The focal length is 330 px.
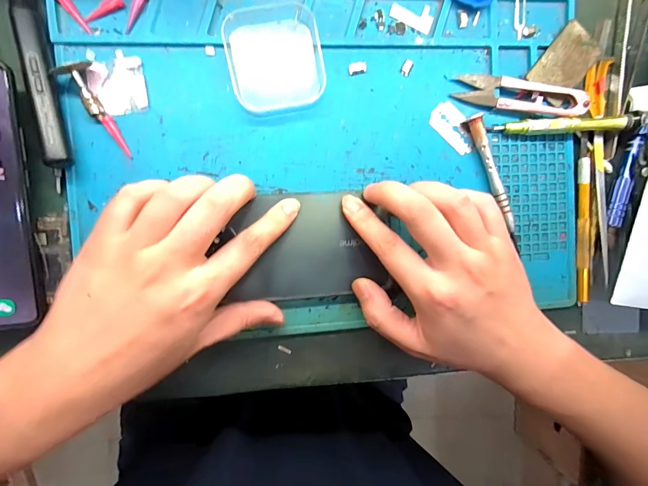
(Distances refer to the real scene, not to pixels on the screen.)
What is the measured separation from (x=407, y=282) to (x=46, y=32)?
282 mm

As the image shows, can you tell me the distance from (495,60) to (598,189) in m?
0.13

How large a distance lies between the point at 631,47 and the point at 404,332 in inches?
11.61

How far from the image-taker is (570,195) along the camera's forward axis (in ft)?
0.87

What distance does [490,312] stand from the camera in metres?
0.20

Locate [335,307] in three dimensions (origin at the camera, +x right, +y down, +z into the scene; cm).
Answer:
(0.9, 4.9, 24.9)

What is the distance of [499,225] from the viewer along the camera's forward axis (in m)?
0.21

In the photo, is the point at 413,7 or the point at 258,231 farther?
the point at 413,7

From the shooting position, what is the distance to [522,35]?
25.5 centimetres

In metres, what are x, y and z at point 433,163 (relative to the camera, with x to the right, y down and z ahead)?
(0.085, -0.061, 0.253)

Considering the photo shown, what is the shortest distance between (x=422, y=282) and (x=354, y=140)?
116 mm

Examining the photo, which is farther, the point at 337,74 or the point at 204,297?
the point at 337,74

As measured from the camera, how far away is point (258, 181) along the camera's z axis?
0.24 meters

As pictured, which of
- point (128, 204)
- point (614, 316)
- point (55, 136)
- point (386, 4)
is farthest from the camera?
point (614, 316)

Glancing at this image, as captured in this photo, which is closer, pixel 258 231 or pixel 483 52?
pixel 258 231

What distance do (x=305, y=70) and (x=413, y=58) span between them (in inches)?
3.24

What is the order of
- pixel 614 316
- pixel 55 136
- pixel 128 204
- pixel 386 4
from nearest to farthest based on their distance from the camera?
pixel 128 204 → pixel 55 136 → pixel 386 4 → pixel 614 316

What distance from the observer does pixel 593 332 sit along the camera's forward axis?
0.28 meters

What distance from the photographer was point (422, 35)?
0.25 metres

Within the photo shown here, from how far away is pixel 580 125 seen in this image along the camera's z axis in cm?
25.3

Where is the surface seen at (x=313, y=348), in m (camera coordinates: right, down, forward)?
(-0.008, 0.081, 0.250)

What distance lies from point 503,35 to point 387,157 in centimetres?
13.1

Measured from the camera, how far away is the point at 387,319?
0.22 meters
